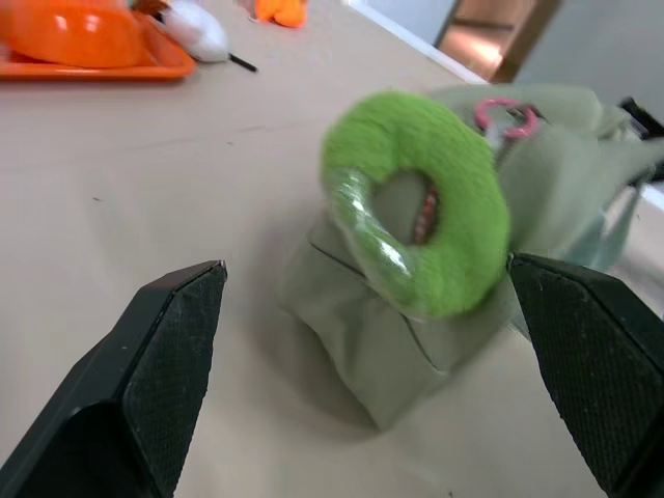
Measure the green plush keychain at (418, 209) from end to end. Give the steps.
Real span ≈ 8.4 cm
Endpoints: (386, 93), (448, 314)
Apparent span = √((448 - 386)² + (314 - 93)²) = 230 px
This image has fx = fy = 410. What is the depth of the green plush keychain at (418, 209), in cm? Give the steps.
Depth = focal length × real span / apparent span = 410 × 8.4 / 230 = 15.0 cm
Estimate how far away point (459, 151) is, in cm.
13.9
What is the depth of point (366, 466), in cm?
19.4
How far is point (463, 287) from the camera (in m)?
0.15
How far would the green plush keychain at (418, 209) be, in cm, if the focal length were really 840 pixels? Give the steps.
Depth = focal length × real span / apparent span = 840 × 8.4 / 230 = 30.7 cm
